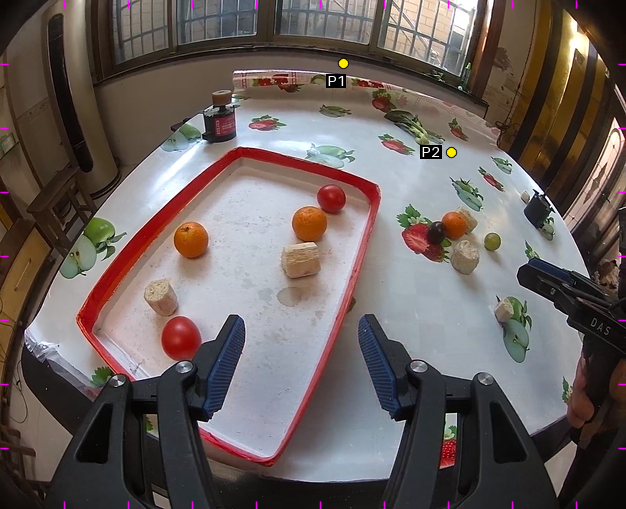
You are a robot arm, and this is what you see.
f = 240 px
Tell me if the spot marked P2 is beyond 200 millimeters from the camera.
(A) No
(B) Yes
(B)
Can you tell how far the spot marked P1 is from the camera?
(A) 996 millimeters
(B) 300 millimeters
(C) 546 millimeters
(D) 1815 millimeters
(A)
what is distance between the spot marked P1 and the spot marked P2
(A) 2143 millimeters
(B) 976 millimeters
(B)
